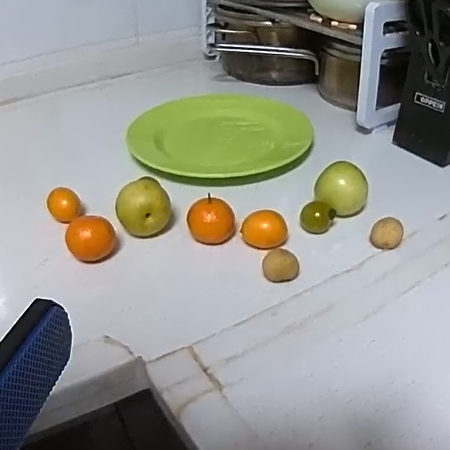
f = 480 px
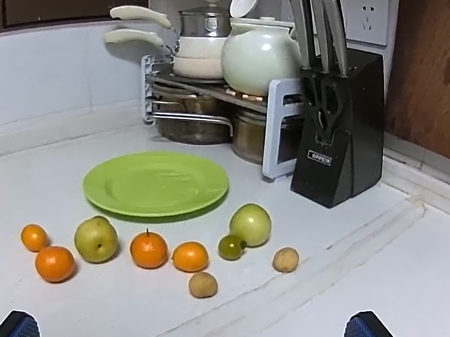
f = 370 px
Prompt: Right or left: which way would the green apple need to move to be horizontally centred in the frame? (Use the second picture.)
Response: right

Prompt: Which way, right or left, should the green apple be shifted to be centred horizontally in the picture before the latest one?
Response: right

